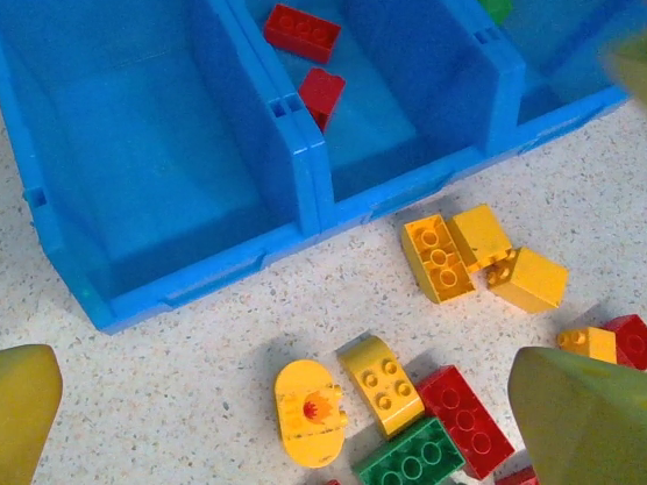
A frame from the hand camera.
If I push the green brick at (421, 456) from its right side, will it move away from the centre or toward the centre of the photo?
A: toward the centre B: away from the centre
A

Claim one: the green brick at (421, 456) sits left of the rounded yellow lego at (313, 421). Claim two: the green brick at (421, 456) sits right of the rounded yellow lego at (313, 421). Which claim is true, the first claim or the second claim?
A: the second claim B: the first claim
A

Which direction would be a mistaken instruction for sliding from the rounded yellow lego at (313, 421) over to the red lego at (450, 400) in this image, left or right?
A: left B: right
A

